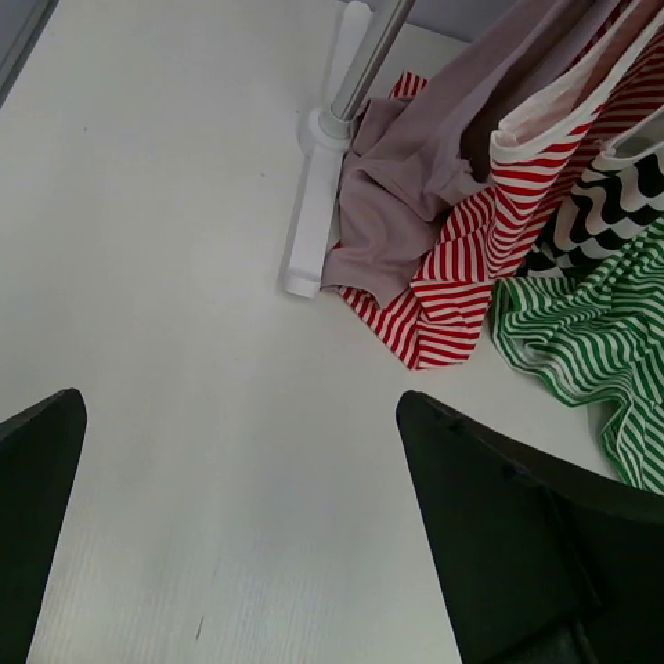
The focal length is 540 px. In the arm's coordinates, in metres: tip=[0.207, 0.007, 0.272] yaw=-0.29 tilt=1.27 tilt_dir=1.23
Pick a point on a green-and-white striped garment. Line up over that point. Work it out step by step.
Green-and-white striped garment: at (605, 338)
Where the gripper would land: (186, 502)
Error right in the picture ≈ 0.349 m
Error up in the picture ≈ 0.141 m
Picture right, in the arm's axes = (cos(yaw), sin(yaw)) = (cos(-0.29), sin(-0.29)) = (0.958, -0.286)
Picture up, in the arm's axes = (-sin(yaw), cos(yaw)) = (0.286, 0.958)
Move = error right × picture right + error up × picture up = 0.349 × (0.958, -0.286) + 0.141 × (0.286, 0.958) = (0.375, 0.035) m
Goal = tip + move = (0.207, 0.007) + (0.375, 0.035) = (0.582, 0.042) m
Distance to move = √(0.375² + 0.035²) = 0.377 m
Lined up before moving (within 0.02 m)? 0.377 ≥ 0.02, so no
